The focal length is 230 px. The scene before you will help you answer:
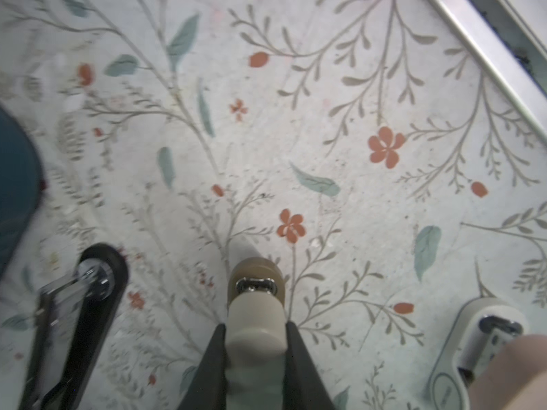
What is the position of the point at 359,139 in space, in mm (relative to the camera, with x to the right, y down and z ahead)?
(45, -33, 127)

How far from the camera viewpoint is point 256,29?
0.122 m

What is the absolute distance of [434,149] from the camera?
0.125 meters

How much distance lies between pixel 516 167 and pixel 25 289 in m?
0.332

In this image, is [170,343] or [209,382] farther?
[170,343]

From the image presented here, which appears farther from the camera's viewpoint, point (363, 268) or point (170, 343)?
point (170, 343)

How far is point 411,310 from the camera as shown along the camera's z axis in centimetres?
14.1

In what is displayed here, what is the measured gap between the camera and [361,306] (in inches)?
5.65

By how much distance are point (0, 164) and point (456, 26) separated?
0.247 m

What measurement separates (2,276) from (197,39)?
23.2 cm

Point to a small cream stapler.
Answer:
(255, 284)

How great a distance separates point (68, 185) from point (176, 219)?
8.3cm

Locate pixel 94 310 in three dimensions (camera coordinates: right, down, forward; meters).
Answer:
(-0.126, 0.069, 0.151)

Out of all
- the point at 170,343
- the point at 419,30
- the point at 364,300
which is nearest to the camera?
the point at 419,30

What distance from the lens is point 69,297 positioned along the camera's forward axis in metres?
0.128

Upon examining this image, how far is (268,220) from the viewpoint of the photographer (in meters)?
0.140

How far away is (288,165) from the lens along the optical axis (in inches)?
5.25

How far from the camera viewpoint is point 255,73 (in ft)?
0.414
